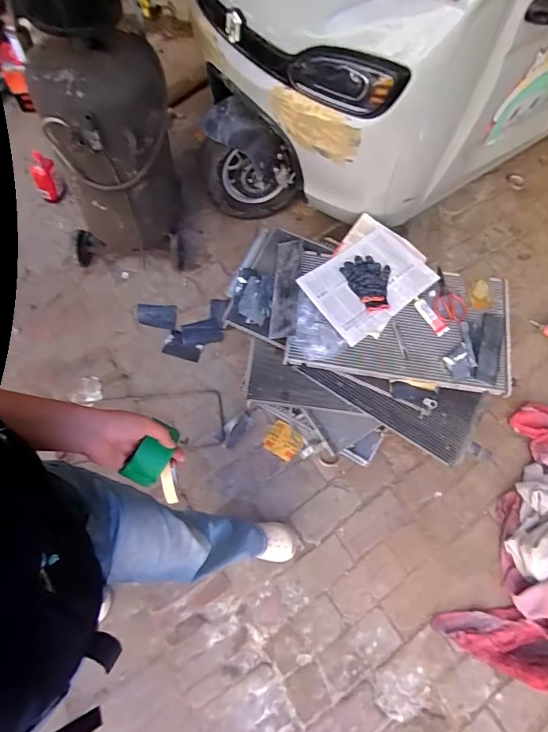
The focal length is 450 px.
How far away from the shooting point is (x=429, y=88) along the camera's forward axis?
3.742 feet

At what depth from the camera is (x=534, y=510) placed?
4.720ft

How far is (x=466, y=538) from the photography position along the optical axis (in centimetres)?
143.4

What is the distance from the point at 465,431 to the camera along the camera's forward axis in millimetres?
1349

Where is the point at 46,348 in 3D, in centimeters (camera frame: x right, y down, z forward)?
(-85.4, -6.7, 168.6)

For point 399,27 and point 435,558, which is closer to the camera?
point 399,27

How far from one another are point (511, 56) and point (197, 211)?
123.7 cm

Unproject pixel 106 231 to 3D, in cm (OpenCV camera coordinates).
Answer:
(-62.6, -50.4, 168.5)

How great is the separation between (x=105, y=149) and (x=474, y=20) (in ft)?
3.33

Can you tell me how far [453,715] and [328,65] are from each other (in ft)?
5.91

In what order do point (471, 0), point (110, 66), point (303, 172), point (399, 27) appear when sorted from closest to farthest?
point (471, 0) → point (399, 27) → point (110, 66) → point (303, 172)

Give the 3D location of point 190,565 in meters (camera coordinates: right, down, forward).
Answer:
(-0.177, 0.424, 0.955)

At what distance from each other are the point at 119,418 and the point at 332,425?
918 mm

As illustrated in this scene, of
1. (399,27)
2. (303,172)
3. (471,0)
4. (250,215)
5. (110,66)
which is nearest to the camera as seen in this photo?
(471,0)

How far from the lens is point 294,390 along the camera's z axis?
4.668 feet

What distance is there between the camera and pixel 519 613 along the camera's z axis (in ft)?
4.41

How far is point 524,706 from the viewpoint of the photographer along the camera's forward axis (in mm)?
1272

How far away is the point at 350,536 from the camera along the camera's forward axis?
1438 millimetres

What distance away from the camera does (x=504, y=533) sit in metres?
1.46

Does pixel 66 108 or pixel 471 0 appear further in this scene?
pixel 66 108

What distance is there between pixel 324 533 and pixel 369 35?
4.660 feet

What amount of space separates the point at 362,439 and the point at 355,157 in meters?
0.86

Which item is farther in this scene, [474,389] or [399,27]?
[474,389]
